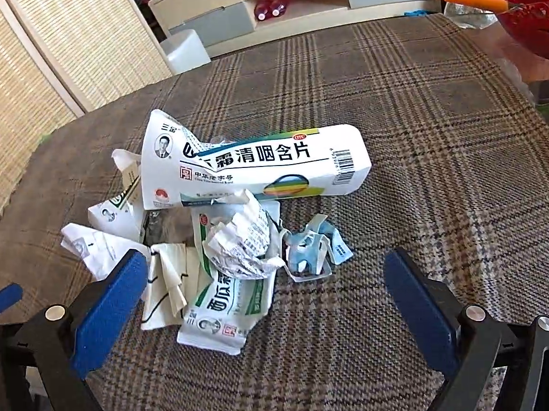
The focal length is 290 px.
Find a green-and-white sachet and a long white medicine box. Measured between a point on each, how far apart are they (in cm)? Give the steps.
Green-and-white sachet: at (222, 310), depth ≈ 17.5 cm
Long white medicine box: at (259, 162), depth ≈ 19.2 cm
Offset across the image ≈ 9.9 cm
Depth offset = 19.2 - 17.5 = 1.7 cm
Distance = √(offset across the image² + depth offset²) = √(9.9² + 1.7²) = 10.0 cm
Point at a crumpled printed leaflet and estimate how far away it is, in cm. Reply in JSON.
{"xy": [241, 243], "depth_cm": 16.6}
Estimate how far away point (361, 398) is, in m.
0.127
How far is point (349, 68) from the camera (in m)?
0.345
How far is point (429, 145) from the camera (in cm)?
22.7
